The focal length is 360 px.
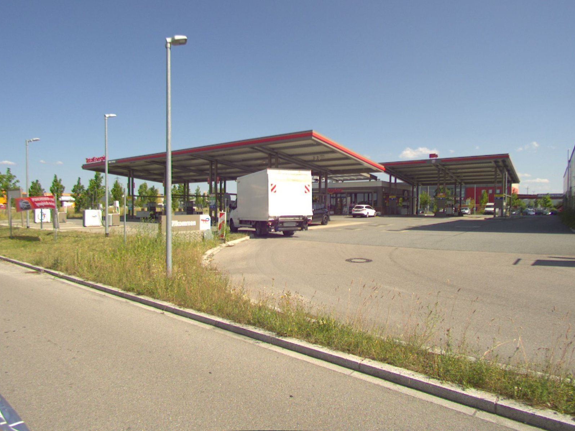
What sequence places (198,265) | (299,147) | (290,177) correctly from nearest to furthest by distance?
1. (198,265)
2. (290,177)
3. (299,147)

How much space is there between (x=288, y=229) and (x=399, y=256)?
6634mm

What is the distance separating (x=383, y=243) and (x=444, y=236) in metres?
4.80

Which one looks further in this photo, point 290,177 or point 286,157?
point 286,157

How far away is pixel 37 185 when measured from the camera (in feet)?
171

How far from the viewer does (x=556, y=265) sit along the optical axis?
9.09m

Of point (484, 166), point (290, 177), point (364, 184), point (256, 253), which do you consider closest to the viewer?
point (256, 253)

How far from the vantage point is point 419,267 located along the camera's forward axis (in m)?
9.72

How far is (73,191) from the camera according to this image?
5731 cm

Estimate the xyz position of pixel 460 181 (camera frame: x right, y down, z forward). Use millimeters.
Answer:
(24515, -4749, 52107)

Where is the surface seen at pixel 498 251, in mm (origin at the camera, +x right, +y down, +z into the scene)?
(6859, 1146, 12021)

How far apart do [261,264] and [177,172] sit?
3380 centimetres

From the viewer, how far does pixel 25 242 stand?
54.1ft

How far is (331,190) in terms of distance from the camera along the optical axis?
5113cm

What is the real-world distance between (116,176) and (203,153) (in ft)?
71.1

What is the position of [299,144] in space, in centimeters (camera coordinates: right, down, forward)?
(87, -504, 2607)

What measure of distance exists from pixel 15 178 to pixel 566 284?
56457 mm

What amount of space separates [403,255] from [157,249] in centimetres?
771

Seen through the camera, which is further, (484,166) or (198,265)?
(484,166)

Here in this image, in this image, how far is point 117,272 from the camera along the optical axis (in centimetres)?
837

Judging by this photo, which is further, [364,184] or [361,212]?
[364,184]

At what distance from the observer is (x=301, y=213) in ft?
55.1

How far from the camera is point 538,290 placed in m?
6.79
